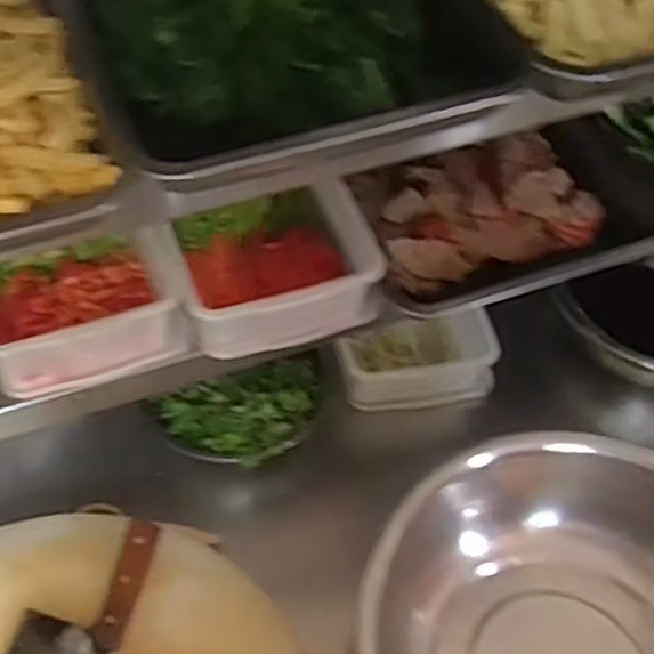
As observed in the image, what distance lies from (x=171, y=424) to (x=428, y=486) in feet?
0.92

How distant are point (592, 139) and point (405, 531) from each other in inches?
17.59

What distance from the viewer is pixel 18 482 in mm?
923

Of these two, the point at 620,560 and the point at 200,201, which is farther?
the point at 200,201

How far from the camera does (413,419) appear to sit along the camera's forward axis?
3.185 ft

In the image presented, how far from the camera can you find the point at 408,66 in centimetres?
56.1

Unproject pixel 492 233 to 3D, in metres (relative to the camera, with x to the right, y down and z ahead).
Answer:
(0.154, -0.088, 0.776)

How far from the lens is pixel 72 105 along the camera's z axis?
0.53 m

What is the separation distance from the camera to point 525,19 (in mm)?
615

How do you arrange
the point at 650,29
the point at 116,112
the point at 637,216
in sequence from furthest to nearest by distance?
the point at 637,216 → the point at 650,29 → the point at 116,112

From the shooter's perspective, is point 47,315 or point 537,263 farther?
point 537,263

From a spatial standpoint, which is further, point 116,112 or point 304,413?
point 304,413

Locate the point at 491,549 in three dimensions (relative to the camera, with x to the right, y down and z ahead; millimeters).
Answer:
(144, 200, 718)

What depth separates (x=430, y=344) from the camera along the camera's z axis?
3.218 ft

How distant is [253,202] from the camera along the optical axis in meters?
0.77

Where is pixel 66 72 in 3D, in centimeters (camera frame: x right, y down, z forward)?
(-18.3, -17.8, 54.0)

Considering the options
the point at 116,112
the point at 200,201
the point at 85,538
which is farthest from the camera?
the point at 200,201

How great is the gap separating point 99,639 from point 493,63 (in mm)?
571

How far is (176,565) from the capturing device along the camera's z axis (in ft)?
2.39

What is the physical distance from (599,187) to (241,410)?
0.43 meters

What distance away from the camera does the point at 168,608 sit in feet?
2.32

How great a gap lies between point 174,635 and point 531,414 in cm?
59.8

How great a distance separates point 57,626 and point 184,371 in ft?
0.97
